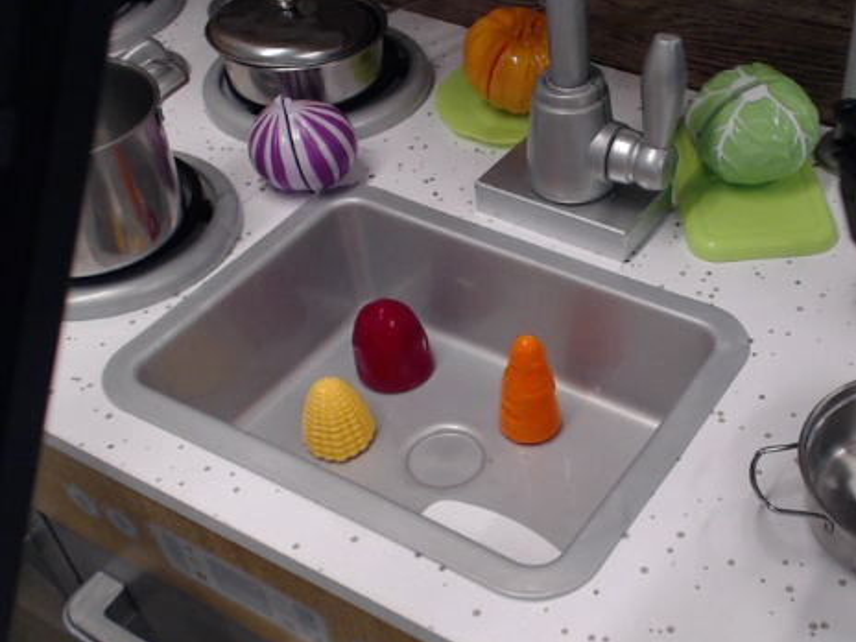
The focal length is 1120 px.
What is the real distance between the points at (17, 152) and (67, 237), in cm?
1.4
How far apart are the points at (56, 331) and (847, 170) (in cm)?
37.6
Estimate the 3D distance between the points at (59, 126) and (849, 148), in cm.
38.1
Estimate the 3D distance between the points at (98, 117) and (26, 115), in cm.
1.0
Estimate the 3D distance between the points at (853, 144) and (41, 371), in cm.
38.2
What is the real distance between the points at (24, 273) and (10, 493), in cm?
3.5
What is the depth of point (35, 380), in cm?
16.2
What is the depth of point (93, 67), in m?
0.148
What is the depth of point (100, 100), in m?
0.150
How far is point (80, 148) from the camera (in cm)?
15.1
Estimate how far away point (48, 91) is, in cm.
14.4
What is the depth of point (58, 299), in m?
0.159
